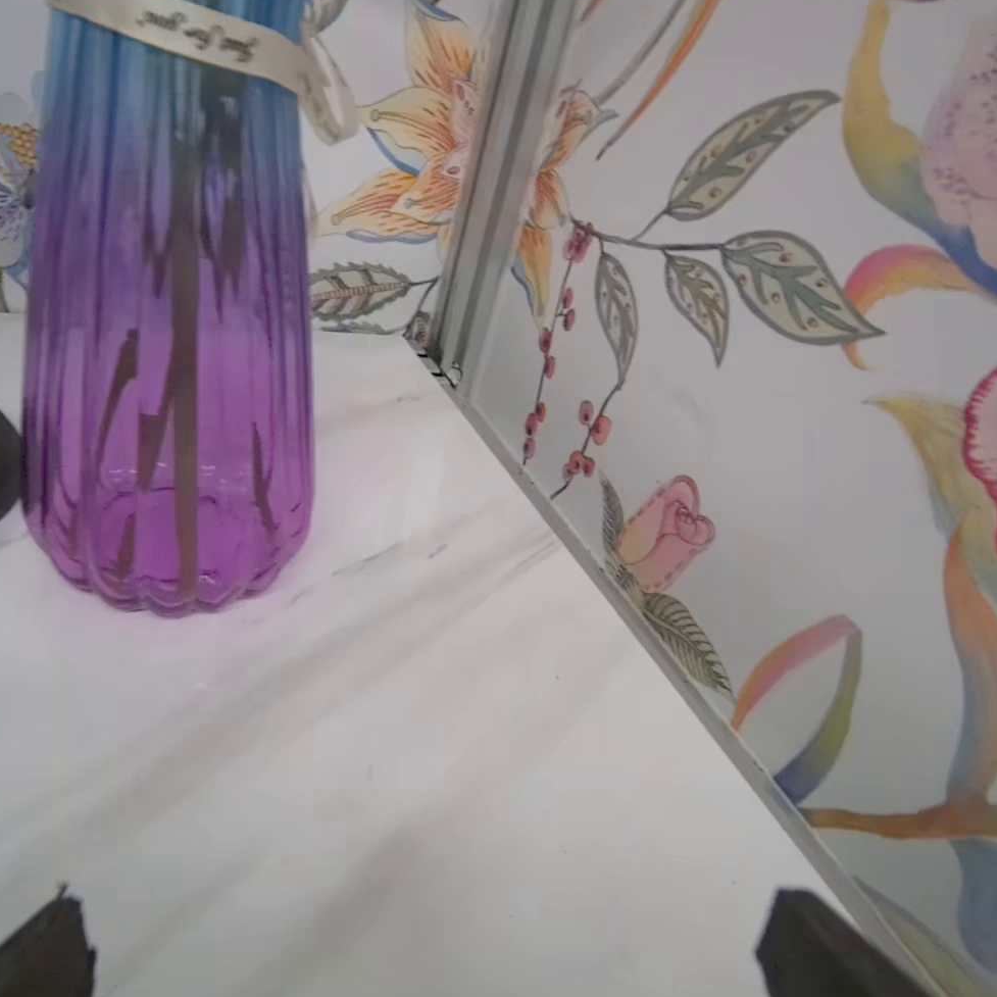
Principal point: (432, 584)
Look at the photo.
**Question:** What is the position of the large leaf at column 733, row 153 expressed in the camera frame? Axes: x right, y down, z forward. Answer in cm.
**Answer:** [15.2, -18.5, 33.3]

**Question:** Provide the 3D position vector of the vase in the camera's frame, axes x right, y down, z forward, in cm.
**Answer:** [-7.7, -4.2, 20.8]

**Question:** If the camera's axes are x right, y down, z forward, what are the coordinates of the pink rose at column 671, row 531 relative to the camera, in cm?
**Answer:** [13.9, -1.5, 37.9]

